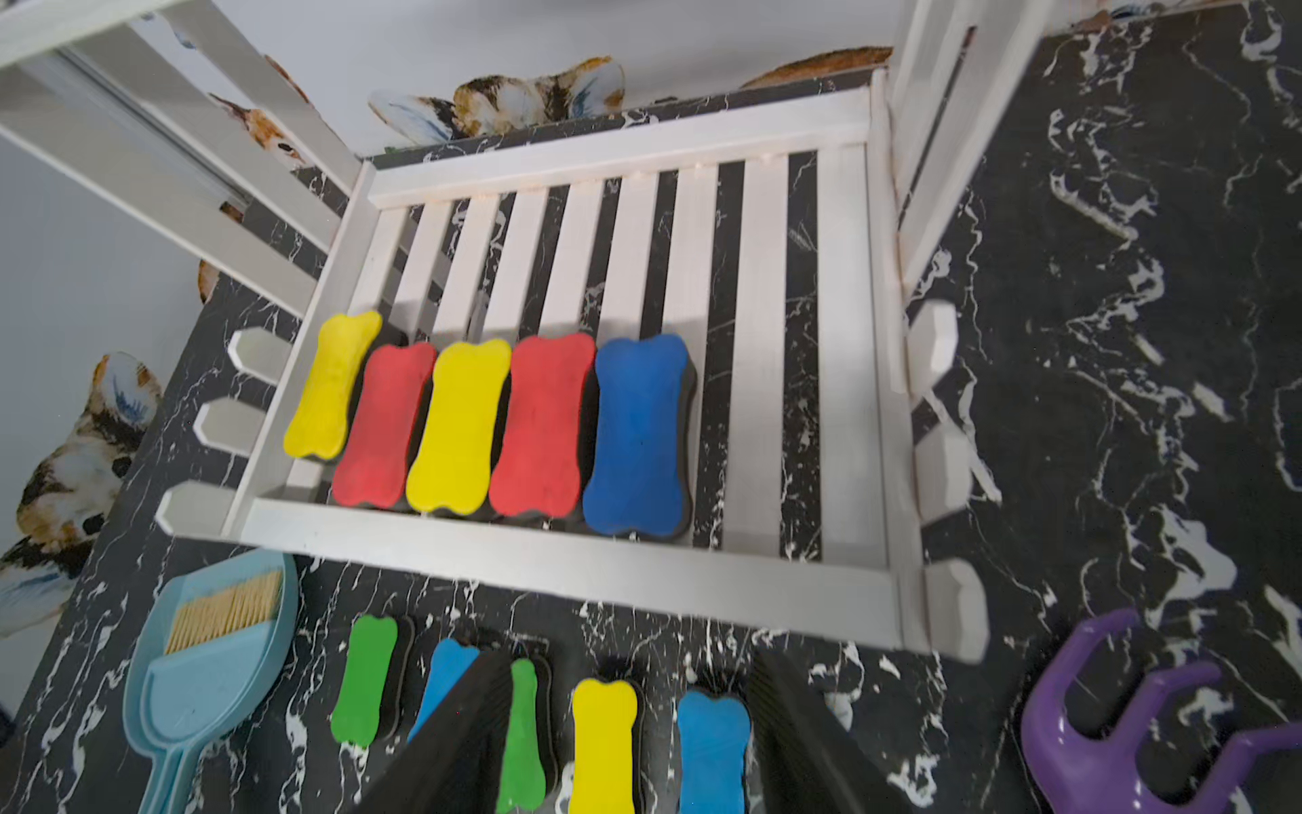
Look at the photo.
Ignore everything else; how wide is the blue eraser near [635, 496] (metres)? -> Around 0.032 m
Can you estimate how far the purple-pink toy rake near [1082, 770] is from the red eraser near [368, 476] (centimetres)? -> Around 33.9 cm
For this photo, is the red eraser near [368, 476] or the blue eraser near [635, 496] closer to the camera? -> The blue eraser
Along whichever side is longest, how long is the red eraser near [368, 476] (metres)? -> Around 0.067 m
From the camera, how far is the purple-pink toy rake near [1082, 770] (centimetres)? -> Around 20.6 cm
